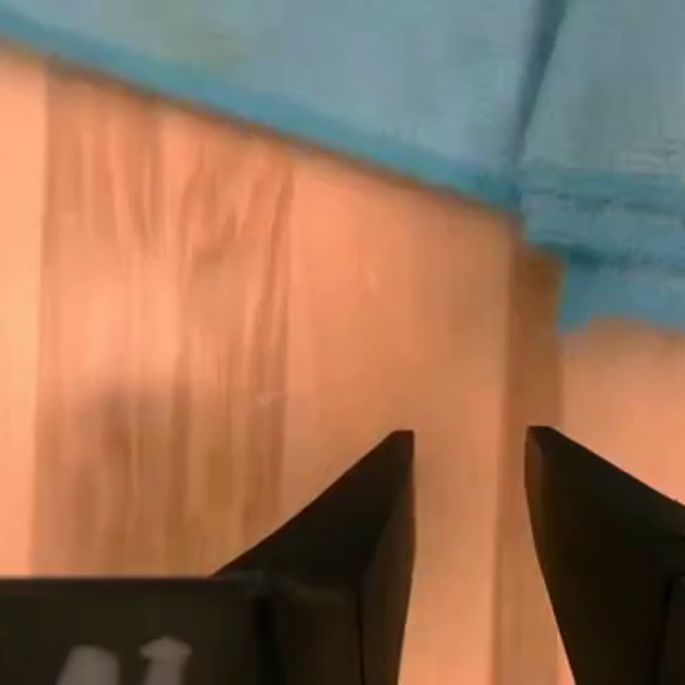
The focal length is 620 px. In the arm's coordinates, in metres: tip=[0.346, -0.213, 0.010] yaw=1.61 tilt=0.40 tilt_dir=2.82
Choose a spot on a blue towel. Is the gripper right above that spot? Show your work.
Blue towel: at (615, 115)
Going straight down, the gripper lands at: (454, 448)
Offset right in the picture ≈ 0.028 m
Offset up in the picture ≈ 0.062 m
Picture right, in the arm's axes = (cos(yaw), sin(yaw)) = (cos(1.61), sin(1.61)) = (-0.039, 0.999)
Picture up, in the arm's axes = (-sin(yaw), cos(yaw)) = (-0.999, -0.039)
Move = offset right × picture right + offset up × picture up = 0.028 × (-0.039, 0.999) + 0.062 × (-0.999, -0.039) = (-0.063, 0.026) m
Goal = tip + move = (0.346, -0.213) + (-0.063, 0.026) = (0.283, -0.187) m
Length of the move = √((-0.063)² + 0.026²) = 0.068 m
Lined up (within 0.02 m)? 0.068 ≥ 0.02, so no
